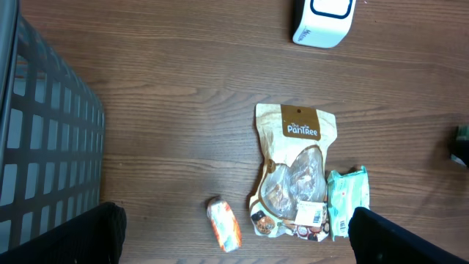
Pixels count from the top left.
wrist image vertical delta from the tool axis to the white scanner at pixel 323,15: 7.4cm up
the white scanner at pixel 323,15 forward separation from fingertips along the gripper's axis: 37.0cm
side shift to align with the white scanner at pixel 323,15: 14.7cm to the right
